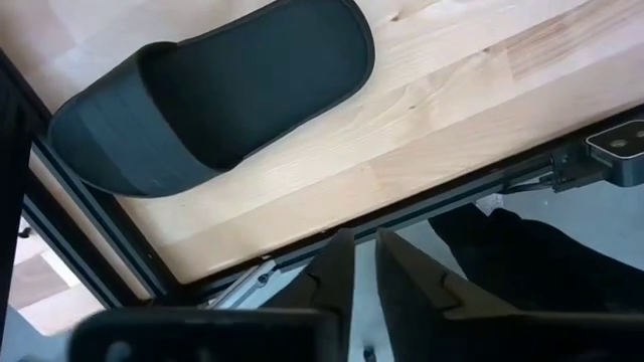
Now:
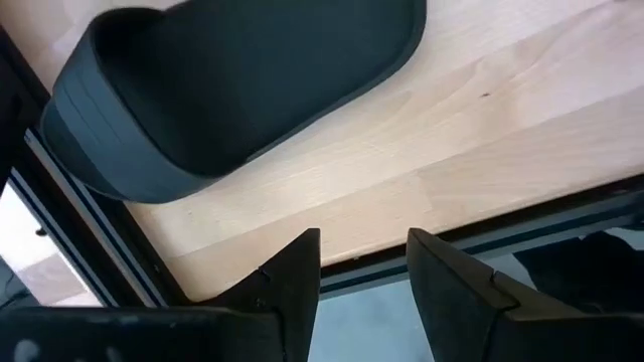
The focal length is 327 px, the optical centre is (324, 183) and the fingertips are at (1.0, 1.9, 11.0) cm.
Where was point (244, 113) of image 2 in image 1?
[244, 121]
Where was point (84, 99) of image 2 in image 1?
[119, 111]
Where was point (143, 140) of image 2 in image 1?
[176, 142]
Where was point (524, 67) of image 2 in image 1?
[435, 90]
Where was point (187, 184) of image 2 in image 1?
[202, 177]
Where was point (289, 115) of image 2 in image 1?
[279, 123]
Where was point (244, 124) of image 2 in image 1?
[244, 130]
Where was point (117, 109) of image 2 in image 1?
[154, 119]
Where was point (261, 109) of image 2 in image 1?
[257, 118]
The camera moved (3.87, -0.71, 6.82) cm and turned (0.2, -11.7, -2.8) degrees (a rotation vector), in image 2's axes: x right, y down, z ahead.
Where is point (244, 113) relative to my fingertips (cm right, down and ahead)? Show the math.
Same point in image 1: (244, 121)
Lens distortion: small
Corrected for the turn = (244, 121) rotated by (-0.2, 11.7, 2.8) degrees = (315, 122)
Shift in x = 315 - 244 = 71 px
Pixels from centre = 315 - 324 = -9 px
Depth = (focal length * move right - pixels from centre * move ahead) / shift = (327 * 3.87 - (-9) * 6.82) / 71 = (1265.49 - (-61.38)) / 71 = 1326.87 / 71 = 18.7 cm
Right of the camera = (x - centre x) * depth / focal length = (244 - 324) * 18.7 / 327 = -4.6 cm
Down from the camera = (y - centre y) * depth / focal length = (113 - 183) * 18.7 / 327 = -4.0 cm
From the fingertips = (right, down, depth) - fingertips = (-4.6, -4.0, 18.7) - (1.0, 1.9, 11.0) = (-5.6, -5.9, 7.7) cm
Would closing now pinch that exact spot? no
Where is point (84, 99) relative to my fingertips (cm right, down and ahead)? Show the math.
Same point in image 1: (119, 111)
Lens distortion: small
Corrected for the turn = (119, 111) rotated by (-0.2, 11.7, 2.8) degrees = (206, 112)
Shift in x = 206 - 84 = 122 px
Pixels from centre = 206 - 324 = -118 px
Depth = (focal length * move right - pixels from centre * move ahead) / shift = (327 * 3.87 - (-118) * 6.82) / 122 = (1265.49 - (-804.76)) / 122 = 2070.25 / 122 = 17.0 cm
Right of the camera: about -12.7 cm
Down from the camera: about -4.5 cm
From the fingertips = (right, down, depth) - fingertips = (-12.7, -4.5, 17.0) - (1.0, 1.9, 11.0) = (-13.7, -6.4, 6.0) cm
Would closing now pinch that exact spot? no
